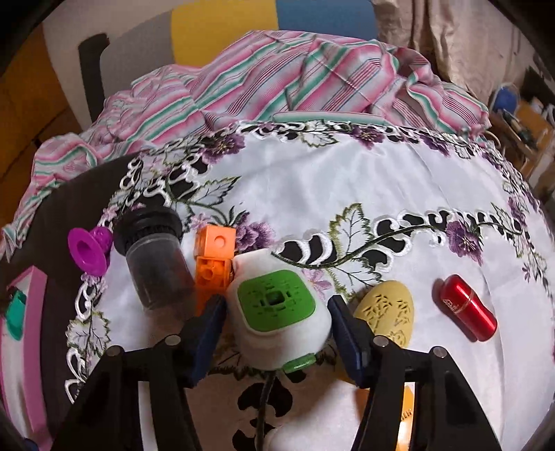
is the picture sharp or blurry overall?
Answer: mostly sharp
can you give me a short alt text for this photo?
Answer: a black gripper reaches over a white floral cloth scattered with small colourful objects.
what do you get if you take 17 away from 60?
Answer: taking 17 away from 60 leaves 43.
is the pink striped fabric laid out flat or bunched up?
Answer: it's bunched up and wrinkled.
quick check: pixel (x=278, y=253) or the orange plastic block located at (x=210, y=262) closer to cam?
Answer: The orange plastic block located at (x=210, y=262).
